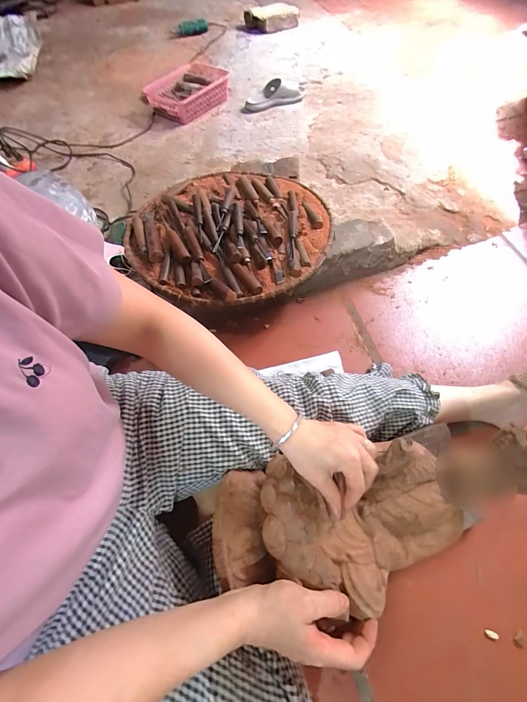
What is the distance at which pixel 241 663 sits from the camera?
1.134 ft

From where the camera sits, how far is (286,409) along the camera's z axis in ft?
1.202

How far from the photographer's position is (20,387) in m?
0.206

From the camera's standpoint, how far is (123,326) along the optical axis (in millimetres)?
322

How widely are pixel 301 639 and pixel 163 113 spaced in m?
1.572

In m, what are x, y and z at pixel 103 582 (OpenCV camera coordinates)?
(-0.186, 0.270, 0.349)

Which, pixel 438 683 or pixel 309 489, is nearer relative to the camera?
pixel 309 489

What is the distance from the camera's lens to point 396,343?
2.337 feet

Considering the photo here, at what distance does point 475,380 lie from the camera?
65.7 cm

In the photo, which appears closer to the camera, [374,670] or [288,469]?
[288,469]

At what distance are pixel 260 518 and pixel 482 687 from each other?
0.409 meters

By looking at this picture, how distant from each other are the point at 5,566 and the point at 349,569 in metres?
0.326

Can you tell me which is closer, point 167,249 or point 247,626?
point 247,626

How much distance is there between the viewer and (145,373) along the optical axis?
19.57 inches

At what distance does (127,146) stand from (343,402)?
1.194m

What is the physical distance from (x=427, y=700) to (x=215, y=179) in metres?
1.166

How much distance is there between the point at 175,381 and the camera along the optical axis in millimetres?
482

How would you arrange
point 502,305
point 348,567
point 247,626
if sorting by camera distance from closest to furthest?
point 247,626, point 348,567, point 502,305

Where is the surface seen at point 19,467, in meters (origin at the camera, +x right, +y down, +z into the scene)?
(-0.172, 0.082, 0.211)

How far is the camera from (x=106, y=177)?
3.311ft

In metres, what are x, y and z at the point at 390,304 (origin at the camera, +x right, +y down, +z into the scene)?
(0.323, -0.119, 0.764)

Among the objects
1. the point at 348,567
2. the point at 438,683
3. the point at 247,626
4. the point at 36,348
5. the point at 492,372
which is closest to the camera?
the point at 36,348

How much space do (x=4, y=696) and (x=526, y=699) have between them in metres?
0.636
